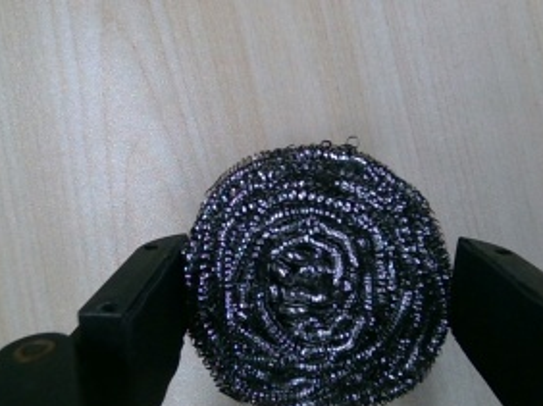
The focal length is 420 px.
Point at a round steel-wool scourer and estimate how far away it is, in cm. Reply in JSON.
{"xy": [316, 258], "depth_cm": 8.4}
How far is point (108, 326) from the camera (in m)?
0.062
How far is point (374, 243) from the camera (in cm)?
8.4
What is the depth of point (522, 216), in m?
0.120
